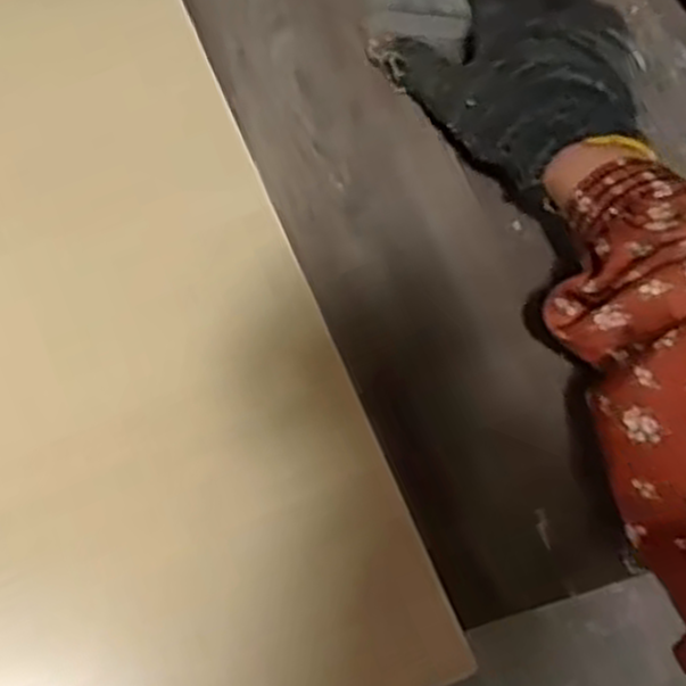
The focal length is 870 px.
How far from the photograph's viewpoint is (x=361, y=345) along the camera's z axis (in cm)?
43.8

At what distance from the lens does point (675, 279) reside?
14.81 inches

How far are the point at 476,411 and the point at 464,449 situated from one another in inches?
0.79

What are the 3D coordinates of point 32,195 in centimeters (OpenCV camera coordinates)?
(-27.1, -12.9, 71.8)

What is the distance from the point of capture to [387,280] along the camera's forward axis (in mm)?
454

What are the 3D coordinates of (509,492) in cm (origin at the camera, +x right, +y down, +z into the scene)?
(7.1, 6.3, 43.5)

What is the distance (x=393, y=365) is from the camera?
44.0 centimetres

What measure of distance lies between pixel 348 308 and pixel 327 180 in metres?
0.07

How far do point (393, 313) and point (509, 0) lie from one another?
0.19 meters

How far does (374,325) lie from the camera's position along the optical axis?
1.455 feet

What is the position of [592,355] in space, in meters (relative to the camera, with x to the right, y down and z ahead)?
(0.108, 0.001, 0.426)

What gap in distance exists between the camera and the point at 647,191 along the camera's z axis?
39.8 cm

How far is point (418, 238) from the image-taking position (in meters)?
0.46

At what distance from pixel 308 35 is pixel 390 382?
20.7cm

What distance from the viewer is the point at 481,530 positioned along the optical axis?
425 millimetres

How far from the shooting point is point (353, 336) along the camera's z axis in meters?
0.44
